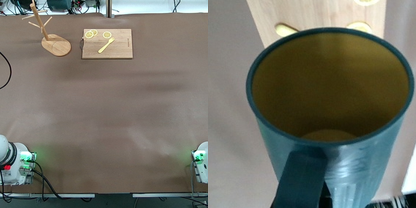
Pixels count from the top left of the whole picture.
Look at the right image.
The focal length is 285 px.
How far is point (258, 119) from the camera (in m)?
0.127
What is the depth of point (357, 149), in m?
0.119
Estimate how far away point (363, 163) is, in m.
0.131
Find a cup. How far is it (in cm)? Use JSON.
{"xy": [332, 150], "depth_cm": 11.6}
